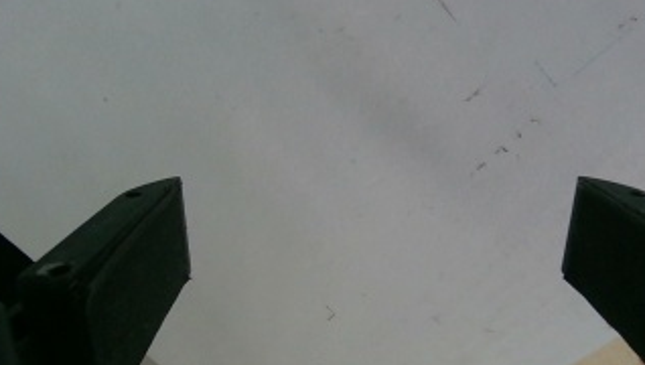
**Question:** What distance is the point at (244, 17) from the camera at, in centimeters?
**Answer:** 18.4 cm.

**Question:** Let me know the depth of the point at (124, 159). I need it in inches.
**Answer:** 8.3 in.

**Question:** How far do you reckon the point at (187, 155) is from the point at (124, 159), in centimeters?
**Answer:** 3.2 cm.

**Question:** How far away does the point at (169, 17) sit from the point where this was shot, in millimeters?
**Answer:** 188 mm.

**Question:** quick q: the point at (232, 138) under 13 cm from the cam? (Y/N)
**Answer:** N.

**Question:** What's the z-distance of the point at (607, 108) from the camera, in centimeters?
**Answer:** 18.0 cm.

